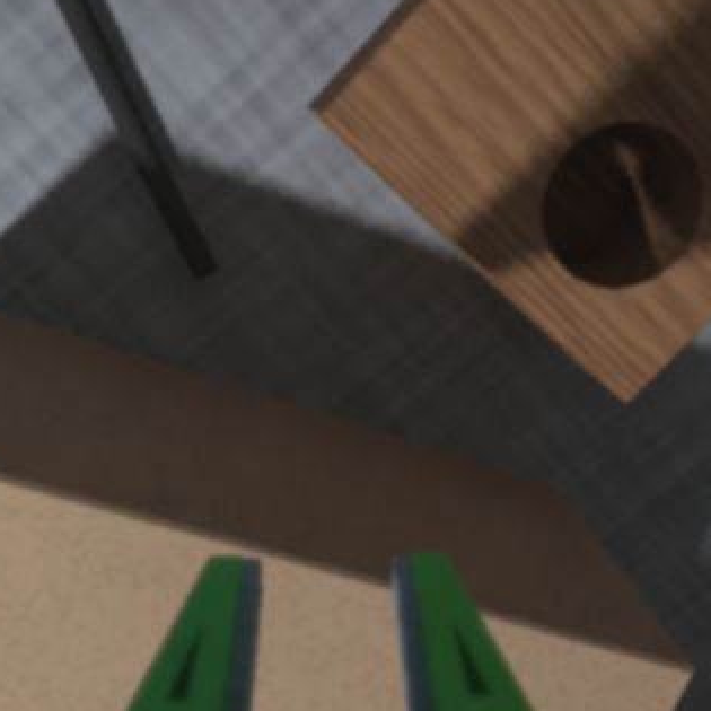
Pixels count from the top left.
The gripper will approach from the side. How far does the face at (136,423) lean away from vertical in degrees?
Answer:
0
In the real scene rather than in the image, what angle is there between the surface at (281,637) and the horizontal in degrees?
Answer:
0
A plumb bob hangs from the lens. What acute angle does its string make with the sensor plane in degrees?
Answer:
70
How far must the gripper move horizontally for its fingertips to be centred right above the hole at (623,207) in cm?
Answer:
7.0
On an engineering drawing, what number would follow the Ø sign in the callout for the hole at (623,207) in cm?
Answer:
3.1
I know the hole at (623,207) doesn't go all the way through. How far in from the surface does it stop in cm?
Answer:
3.1
